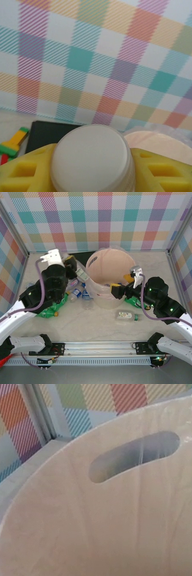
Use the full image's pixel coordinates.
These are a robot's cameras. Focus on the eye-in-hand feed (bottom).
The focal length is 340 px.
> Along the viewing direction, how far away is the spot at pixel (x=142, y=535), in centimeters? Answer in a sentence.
The depth is 37.3cm.
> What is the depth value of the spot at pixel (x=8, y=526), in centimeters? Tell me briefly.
About 23.4cm.
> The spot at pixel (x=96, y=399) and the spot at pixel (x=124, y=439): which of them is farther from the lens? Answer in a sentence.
The spot at pixel (x=96, y=399) lies farther out.
